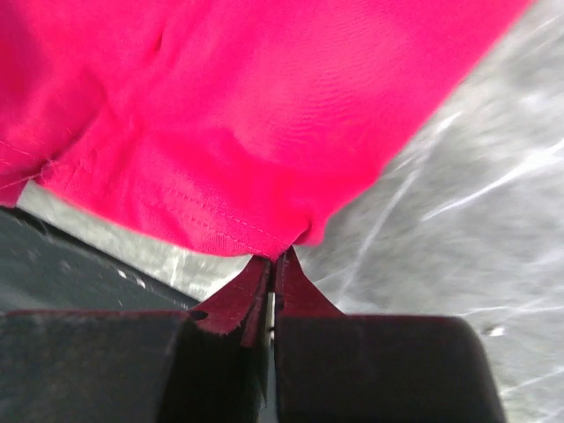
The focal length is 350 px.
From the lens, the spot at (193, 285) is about 188 mm away.
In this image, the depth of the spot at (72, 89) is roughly 147 mm.
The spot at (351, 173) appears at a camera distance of 151 mm.
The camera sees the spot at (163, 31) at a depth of 137 mm.
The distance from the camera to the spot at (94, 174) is 158 mm.
